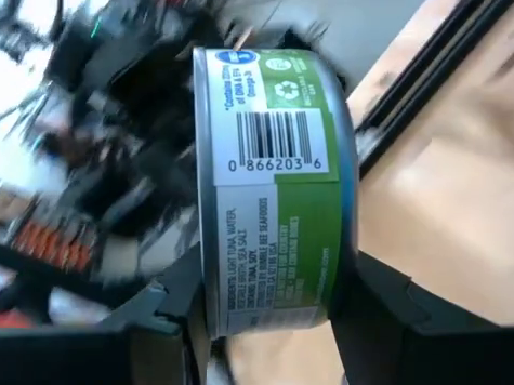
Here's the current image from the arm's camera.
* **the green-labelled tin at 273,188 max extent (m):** 0.072
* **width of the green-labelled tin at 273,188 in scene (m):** 0.035
